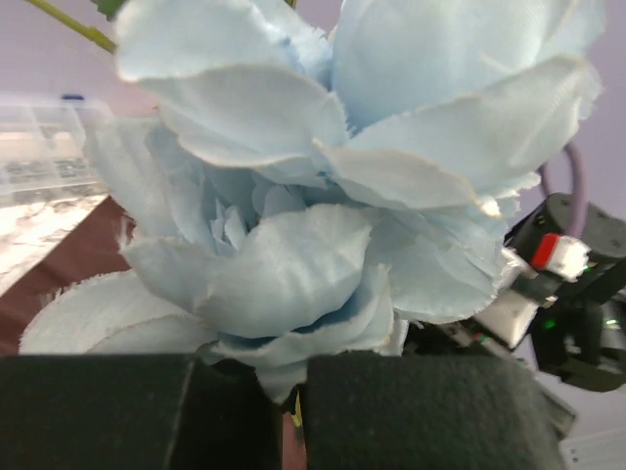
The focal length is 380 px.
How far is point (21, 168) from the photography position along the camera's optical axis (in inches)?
18.30

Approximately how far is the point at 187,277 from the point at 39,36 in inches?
21.26

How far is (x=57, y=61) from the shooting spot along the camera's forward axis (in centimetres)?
48.0

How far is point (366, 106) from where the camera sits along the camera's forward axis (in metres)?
0.071

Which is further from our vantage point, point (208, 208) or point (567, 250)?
point (567, 250)

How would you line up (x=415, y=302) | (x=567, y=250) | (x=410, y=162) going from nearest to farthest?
(x=410, y=162) < (x=415, y=302) < (x=567, y=250)

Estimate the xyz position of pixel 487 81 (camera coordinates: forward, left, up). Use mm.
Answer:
(64, -29, 27)

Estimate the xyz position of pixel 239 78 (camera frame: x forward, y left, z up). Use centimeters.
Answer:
(6.3, 1.3, 2.6)

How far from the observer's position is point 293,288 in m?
0.069

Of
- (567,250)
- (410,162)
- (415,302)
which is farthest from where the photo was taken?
(567,250)

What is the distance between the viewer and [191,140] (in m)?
0.067

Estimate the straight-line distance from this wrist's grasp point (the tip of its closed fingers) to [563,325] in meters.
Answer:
0.234

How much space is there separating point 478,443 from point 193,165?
2.59 inches

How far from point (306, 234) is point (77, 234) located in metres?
0.512

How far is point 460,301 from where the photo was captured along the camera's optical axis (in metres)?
0.086

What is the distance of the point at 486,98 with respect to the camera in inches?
2.43

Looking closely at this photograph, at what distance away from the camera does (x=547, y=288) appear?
23.1 centimetres

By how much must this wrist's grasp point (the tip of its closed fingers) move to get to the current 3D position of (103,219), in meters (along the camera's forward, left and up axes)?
(0.364, 0.280, 0.046)

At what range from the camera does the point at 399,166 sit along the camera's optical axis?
65 millimetres

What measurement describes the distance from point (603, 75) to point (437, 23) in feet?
2.414

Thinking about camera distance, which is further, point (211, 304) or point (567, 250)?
point (567, 250)

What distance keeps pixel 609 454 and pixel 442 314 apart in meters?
0.964

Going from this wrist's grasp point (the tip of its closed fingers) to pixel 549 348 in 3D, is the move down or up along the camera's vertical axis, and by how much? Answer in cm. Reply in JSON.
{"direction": "down", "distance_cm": 6.3}

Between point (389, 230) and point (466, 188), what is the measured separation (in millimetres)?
19

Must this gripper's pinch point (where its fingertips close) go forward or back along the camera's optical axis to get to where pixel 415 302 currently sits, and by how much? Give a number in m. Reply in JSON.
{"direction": "back", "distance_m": 0.063}

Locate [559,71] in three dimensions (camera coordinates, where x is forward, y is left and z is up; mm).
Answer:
(60, -39, 27)
